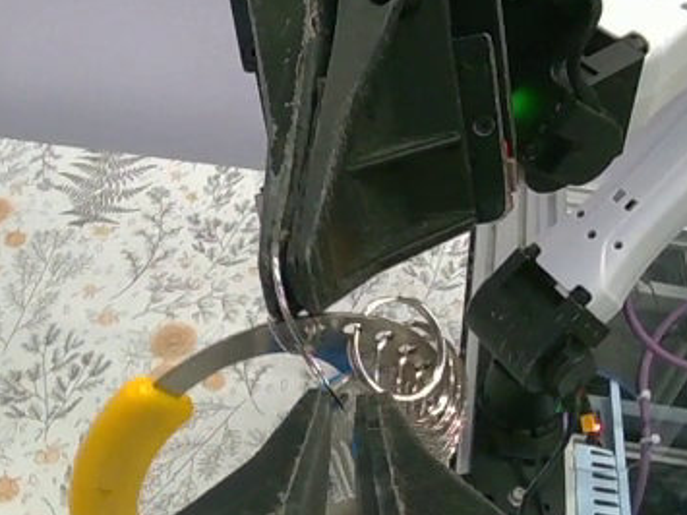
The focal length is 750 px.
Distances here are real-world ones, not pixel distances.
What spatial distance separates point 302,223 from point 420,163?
6.0 centimetres

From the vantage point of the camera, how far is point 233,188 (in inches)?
31.28

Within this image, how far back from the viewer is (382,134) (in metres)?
0.19

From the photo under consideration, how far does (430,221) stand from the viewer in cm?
20.1

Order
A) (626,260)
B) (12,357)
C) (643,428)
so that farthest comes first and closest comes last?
(12,357), (643,428), (626,260)

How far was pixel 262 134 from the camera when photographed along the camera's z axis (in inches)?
34.46

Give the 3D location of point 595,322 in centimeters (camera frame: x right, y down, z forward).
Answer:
(16.4, 4.2, 48.4)

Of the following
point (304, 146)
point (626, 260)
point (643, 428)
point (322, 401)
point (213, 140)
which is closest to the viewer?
point (322, 401)

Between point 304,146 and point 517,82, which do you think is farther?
point 517,82

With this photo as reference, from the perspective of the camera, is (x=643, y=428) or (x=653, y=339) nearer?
(x=643, y=428)

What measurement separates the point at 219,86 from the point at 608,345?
475mm

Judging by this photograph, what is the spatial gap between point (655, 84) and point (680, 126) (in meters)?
0.14

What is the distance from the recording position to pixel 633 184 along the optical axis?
18.91 inches

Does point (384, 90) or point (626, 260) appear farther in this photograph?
point (626, 260)

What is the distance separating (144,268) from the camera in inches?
27.79

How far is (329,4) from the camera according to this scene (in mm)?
184

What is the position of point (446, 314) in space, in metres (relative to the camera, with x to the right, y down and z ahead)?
(0.092, 0.052, 0.672)

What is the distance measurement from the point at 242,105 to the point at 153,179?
0.12 meters

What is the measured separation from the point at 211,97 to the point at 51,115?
200 millimetres

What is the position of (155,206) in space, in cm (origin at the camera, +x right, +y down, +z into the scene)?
(-18.9, -5.1, 77.0)

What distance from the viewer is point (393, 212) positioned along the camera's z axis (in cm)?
19.1

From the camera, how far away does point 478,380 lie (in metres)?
0.60

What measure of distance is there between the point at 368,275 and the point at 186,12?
0.66 meters
